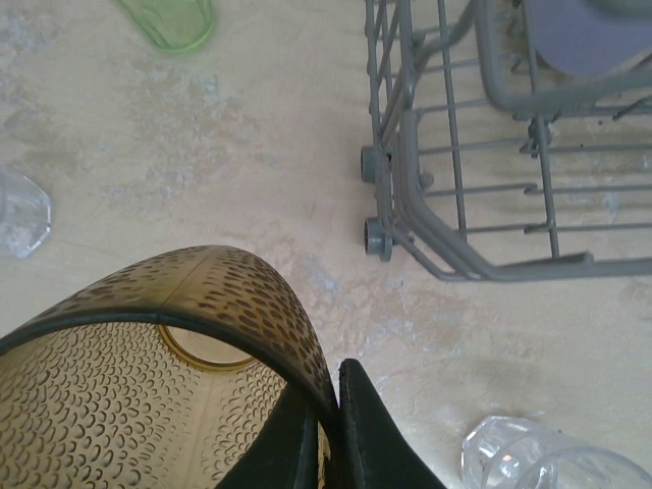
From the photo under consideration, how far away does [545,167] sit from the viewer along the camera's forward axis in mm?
301

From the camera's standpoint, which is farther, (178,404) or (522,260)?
(522,260)

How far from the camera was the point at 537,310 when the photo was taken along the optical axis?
0.937 feet

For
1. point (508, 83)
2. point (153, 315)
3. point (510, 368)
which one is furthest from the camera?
point (508, 83)

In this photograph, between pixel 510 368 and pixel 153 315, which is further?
pixel 510 368

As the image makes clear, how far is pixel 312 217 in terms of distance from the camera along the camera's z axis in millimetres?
297

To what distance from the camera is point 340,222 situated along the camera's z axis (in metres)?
0.296

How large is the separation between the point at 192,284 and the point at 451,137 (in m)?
0.265

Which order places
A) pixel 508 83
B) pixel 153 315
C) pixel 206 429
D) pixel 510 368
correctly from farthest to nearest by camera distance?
pixel 508 83 > pixel 510 368 > pixel 206 429 > pixel 153 315

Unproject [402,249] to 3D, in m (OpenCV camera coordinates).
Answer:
(0.059, 0.005, 0.291)

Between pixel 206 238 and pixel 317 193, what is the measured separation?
0.294ft

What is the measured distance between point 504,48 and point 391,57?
0.090 meters

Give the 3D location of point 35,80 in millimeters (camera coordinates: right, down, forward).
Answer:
(-230, -129, 315)

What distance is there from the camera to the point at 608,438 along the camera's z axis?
27.2 cm

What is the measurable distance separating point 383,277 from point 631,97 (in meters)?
0.241

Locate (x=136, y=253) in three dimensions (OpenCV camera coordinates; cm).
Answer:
(-13.8, 0.8, 29.4)

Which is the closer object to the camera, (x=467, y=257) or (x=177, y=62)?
(x=467, y=257)

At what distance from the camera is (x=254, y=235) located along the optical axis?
0.295 metres

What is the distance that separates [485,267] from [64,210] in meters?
0.302

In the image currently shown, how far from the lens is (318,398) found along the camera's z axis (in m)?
0.073

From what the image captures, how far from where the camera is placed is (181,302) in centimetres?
7.7

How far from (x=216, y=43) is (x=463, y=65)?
0.646 feet

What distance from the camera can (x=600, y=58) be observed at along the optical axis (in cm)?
27.6
